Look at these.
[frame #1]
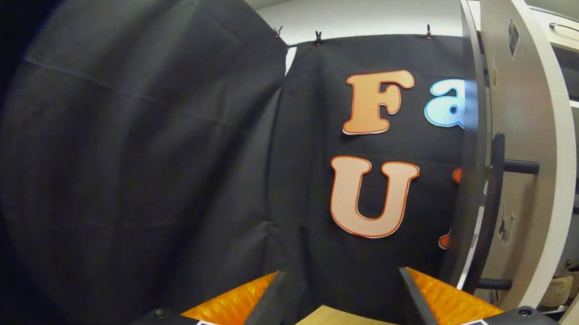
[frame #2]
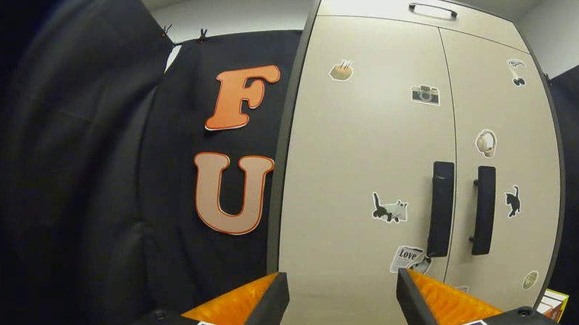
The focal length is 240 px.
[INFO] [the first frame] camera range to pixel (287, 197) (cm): 108.4
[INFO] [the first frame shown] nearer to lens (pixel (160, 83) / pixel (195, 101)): pixel (160, 83)
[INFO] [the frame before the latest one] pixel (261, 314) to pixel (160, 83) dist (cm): 78.2
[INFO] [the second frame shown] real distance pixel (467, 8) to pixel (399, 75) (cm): 41.2
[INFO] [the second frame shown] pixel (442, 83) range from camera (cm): 31.2
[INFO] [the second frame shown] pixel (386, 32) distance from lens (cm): 36.4
